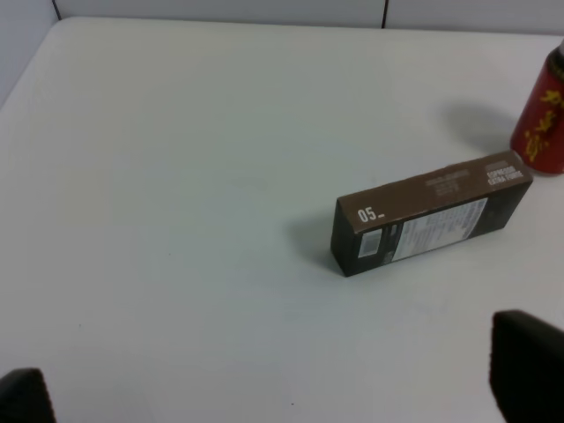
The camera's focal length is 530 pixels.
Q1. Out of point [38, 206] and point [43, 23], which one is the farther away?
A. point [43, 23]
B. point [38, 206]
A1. A

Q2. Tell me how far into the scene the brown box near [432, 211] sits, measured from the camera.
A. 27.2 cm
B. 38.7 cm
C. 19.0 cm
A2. B

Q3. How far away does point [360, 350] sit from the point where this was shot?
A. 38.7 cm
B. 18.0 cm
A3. A

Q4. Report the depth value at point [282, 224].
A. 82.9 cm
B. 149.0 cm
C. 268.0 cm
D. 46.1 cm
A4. D

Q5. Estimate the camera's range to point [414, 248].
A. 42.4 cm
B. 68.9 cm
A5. A

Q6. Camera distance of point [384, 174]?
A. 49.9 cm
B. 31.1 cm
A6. A

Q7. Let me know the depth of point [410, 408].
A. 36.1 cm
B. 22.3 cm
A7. A

